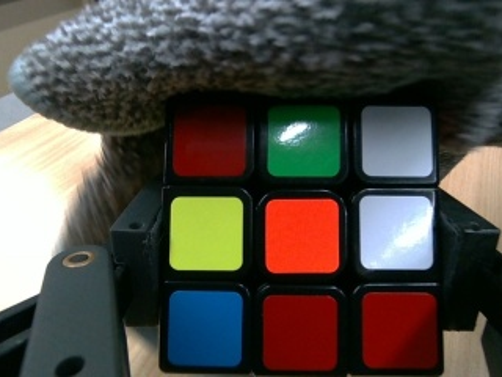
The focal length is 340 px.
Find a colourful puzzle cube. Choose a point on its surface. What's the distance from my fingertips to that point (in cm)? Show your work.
Where the fingertips would meet: pixel (279, 211), depth ≈ 11.4 cm
Colourful puzzle cube: pixel (300, 236), depth ≈ 8.0 cm
Forward = object depth - fingertip depth = 8.0 - 11.4 = -3.4 cm
Right of the fingertips ≈ 0.2 cm
Down from the fingertips ≈ 0.4 cm
Total distance = sqrt(forward^2 + right^2 + down^2) = sqrt((-3.4)^2 + 0.2^2 + 0.4^2) = 3.4 cm
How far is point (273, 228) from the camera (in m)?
0.080
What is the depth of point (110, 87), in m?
0.087
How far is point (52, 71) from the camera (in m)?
0.086
